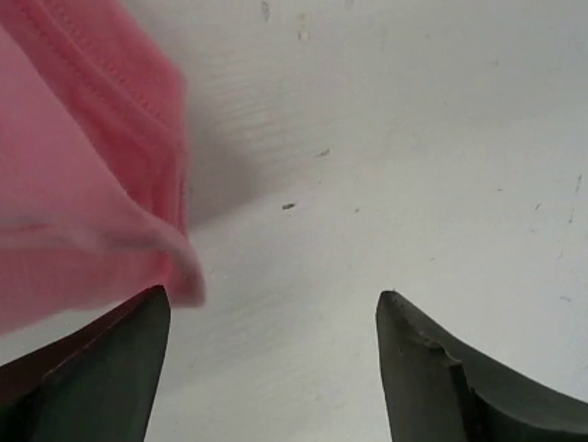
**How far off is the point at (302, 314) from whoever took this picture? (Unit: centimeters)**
21.3 cm

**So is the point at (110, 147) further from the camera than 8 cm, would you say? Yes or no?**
yes

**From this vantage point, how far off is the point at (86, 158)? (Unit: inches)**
5.9 in

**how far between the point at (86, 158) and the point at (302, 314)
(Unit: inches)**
4.0 in

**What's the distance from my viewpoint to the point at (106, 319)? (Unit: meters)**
0.119 m

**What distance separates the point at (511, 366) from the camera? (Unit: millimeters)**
285 mm

